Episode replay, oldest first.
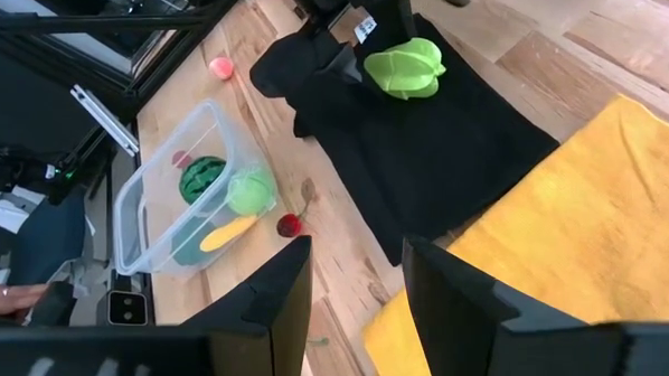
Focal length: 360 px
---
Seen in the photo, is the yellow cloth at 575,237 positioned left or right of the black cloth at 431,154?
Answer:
right
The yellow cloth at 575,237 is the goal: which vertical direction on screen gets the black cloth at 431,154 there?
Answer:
down
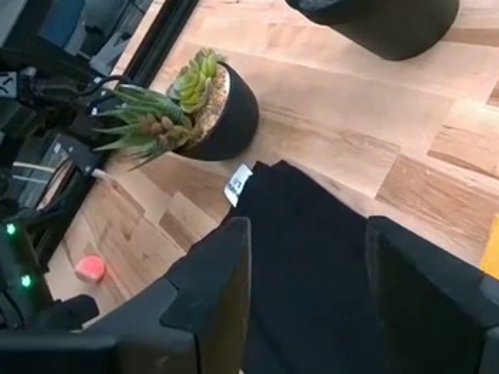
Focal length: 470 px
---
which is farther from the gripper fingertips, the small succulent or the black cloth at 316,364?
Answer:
the small succulent
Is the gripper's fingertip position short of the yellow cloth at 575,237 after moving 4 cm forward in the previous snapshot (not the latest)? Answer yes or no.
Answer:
yes
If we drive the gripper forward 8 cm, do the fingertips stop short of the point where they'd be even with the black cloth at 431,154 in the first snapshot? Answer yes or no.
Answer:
yes
